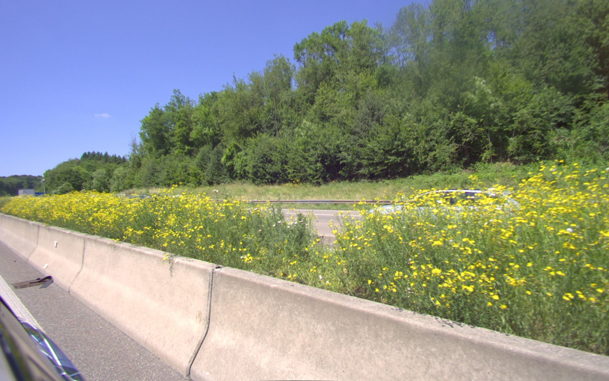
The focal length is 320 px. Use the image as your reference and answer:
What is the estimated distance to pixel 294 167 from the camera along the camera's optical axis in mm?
38533

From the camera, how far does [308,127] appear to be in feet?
122

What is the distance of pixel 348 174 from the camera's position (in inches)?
1312

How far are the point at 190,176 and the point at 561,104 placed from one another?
163 feet

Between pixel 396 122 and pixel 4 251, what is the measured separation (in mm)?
29275

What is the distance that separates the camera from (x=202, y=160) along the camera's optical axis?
52.7 m

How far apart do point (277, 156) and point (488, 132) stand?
919 inches

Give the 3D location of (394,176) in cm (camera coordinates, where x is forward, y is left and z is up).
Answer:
(3017, -898, 119)

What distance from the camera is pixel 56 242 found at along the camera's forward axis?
5938 mm

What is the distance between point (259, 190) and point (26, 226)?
3212 cm

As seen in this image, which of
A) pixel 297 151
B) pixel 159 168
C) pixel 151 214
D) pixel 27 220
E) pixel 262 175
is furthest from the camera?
pixel 159 168

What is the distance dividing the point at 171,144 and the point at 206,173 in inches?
909

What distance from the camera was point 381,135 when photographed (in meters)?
30.1

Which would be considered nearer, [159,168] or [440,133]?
[440,133]

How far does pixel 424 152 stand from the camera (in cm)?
2878

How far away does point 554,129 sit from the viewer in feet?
83.8

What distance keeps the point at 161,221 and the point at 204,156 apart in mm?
50310

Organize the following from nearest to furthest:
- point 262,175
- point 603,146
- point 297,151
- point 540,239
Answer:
point 540,239, point 603,146, point 297,151, point 262,175

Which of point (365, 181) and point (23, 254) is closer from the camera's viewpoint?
point (23, 254)

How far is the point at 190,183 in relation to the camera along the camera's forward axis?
5327 cm

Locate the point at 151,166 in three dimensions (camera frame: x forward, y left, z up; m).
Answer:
(62.97, 29.60, 4.46)

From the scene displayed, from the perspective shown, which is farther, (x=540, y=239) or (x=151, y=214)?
(x=540, y=239)

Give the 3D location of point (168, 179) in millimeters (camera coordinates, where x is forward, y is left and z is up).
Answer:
(58056, 24024, 1781)
